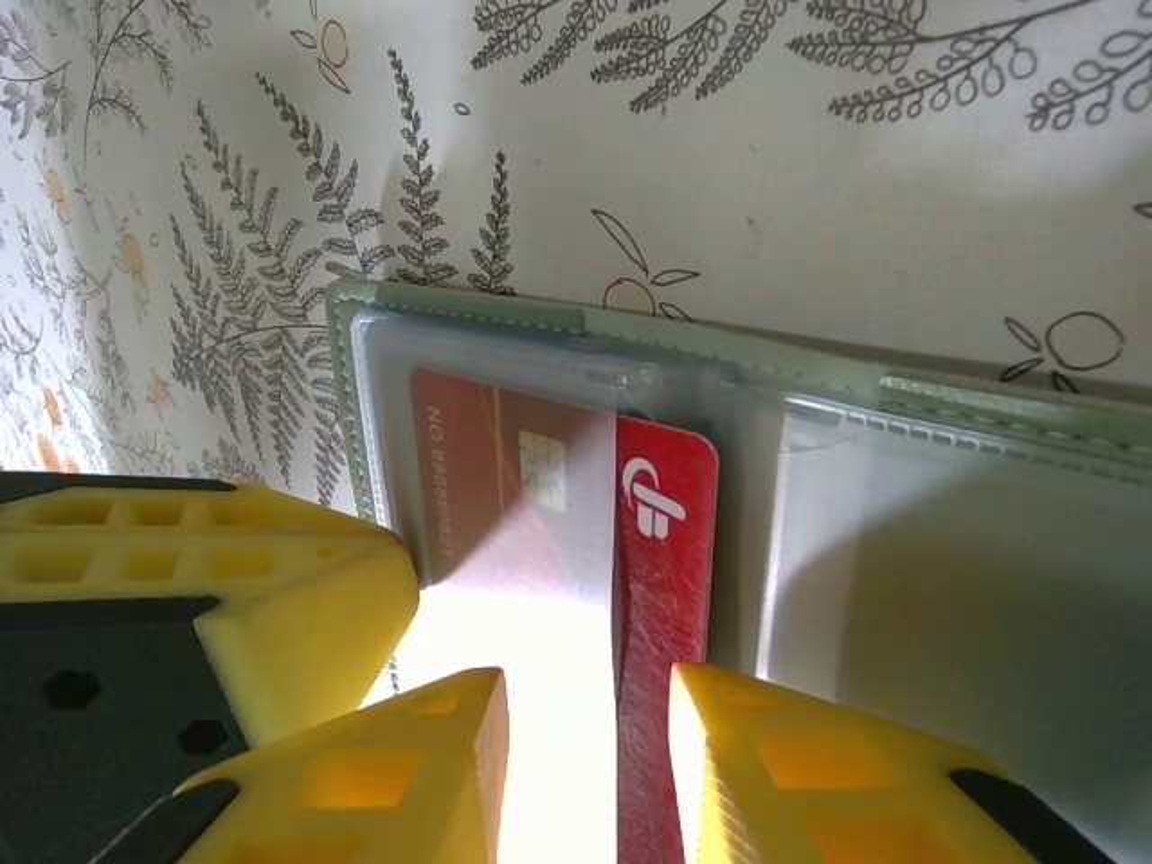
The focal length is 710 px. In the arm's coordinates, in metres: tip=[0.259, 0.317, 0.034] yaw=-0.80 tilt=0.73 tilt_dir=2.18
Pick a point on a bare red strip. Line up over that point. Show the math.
Bare red strip: at (659, 540)
Going straight down, the gripper lands at: (636, 662)
Offset right in the picture ≈ 0.004 m
Offset up in the picture ≈ 0.021 m
Picture right, in the arm's axes = (cos(yaw), sin(yaw)) = (cos(-0.80), sin(-0.80)) = (0.697, -0.717)
Picture up, in the arm's axes = (-sin(yaw), cos(yaw)) = (0.717, 0.697)
Move = offset right × picture right + offset up × picture up = 0.004 × (0.697, -0.717) + 0.021 × (0.717, 0.697) = (0.018, 0.012) m
Goal = tip + move = (0.259, 0.317) + (0.018, 0.012) = (0.277, 0.329) m
Distance to move = √(0.018² + 0.012²) = 0.022 m
Lined up to begin with (within 0.02 m)? 0.022 ≥ 0.02, so no
